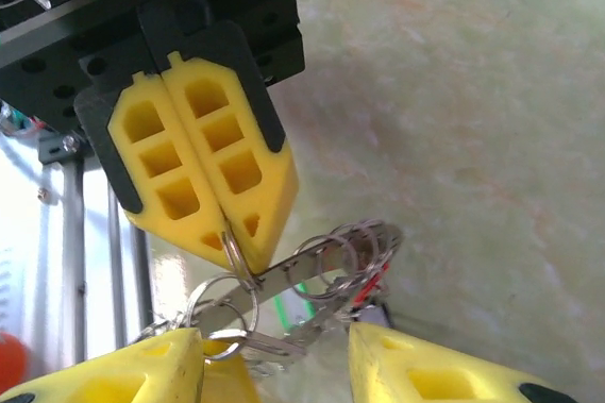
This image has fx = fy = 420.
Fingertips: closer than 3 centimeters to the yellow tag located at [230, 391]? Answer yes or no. No.
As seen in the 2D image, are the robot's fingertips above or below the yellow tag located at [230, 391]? Above.
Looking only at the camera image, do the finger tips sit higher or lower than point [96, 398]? Higher.
